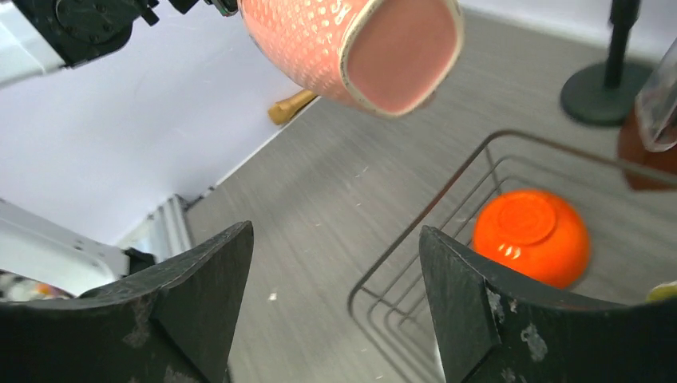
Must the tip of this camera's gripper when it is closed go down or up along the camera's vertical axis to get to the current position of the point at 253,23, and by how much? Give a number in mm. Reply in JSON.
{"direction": "up", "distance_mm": 95}

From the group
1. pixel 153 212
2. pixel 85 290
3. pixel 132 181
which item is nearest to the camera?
pixel 85 290

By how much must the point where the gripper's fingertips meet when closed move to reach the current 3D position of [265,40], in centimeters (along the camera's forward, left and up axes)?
(0.5, 3.1, 8.5)

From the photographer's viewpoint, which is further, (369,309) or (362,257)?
(362,257)

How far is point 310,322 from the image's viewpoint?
45.8 cm

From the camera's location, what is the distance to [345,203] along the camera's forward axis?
54.6 cm

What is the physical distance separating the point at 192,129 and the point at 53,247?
0.387 meters

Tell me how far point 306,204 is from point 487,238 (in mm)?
315

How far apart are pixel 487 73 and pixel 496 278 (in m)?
0.562

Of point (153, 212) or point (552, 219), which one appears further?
point (153, 212)

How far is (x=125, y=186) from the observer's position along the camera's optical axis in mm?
718

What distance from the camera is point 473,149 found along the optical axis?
495 mm

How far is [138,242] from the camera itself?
0.743 meters

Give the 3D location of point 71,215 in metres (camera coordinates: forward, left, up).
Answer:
(0.697, 0.549, -0.046)

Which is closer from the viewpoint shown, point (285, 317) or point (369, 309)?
point (369, 309)

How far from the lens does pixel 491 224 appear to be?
0.345 metres

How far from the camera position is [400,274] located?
1.442ft

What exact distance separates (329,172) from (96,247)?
0.352 meters

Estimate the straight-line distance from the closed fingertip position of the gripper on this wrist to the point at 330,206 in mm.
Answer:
407

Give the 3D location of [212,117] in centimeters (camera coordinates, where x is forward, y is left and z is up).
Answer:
(72.6, 27.0, 15.8)

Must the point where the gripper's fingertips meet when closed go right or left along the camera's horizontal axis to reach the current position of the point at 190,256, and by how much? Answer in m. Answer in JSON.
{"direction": "left", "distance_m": 0.042}

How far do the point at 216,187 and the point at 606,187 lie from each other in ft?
2.160

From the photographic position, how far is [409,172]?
523 mm

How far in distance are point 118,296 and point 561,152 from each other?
492 millimetres

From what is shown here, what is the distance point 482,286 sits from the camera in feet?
0.275

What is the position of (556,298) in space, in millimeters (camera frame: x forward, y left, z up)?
(72, -46, -22)

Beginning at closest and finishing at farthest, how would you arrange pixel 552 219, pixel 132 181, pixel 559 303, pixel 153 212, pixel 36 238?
pixel 559 303
pixel 552 219
pixel 36 238
pixel 132 181
pixel 153 212
